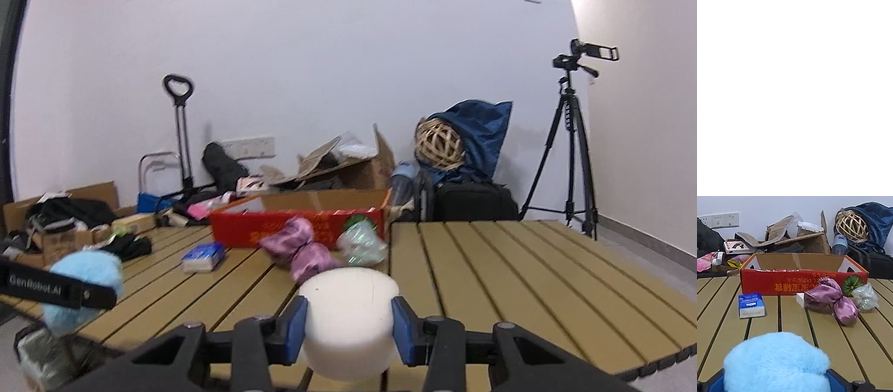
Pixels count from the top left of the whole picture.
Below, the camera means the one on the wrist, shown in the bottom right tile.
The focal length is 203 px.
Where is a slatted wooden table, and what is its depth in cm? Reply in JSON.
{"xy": [698, 337], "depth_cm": 36.2}
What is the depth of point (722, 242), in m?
1.068
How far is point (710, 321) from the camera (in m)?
0.415
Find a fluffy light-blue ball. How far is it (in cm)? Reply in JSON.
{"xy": [776, 377], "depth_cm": 12.2}
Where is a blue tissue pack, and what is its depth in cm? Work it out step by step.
Pixel: (751, 305)
Edges: (738, 307), (764, 304)
Size in pixels = √((764 − 738)² + (307 − 304)²) = 26 px
Actual size ≈ 5.5 cm
Depth = focal length × actual size / size in pixels = 203 × 5.5 / 26 = 42.9 cm
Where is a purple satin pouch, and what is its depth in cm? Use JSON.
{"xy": [830, 301], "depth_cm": 40.6}
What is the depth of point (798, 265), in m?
0.709
